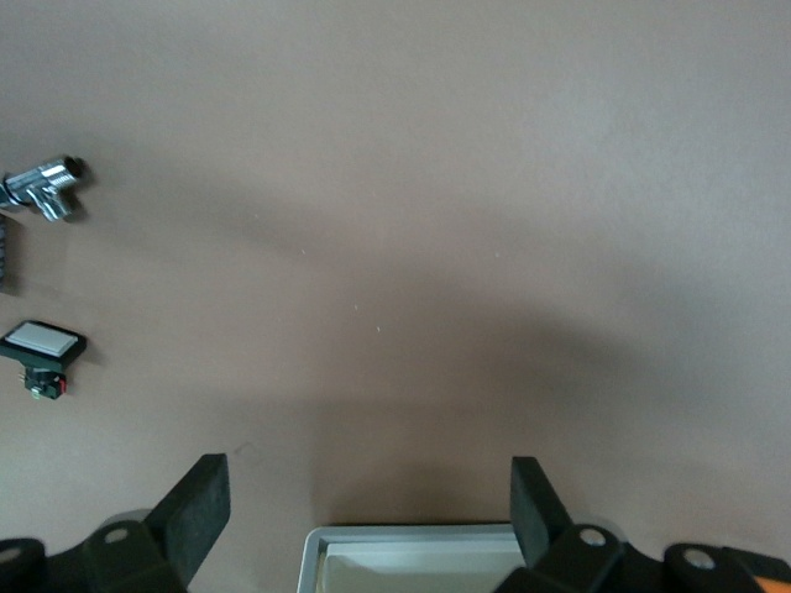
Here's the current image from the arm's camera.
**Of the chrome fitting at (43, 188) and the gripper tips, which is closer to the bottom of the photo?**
The gripper tips.

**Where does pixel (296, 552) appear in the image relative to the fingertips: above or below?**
Below.

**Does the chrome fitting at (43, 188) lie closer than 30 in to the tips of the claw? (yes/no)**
Yes.

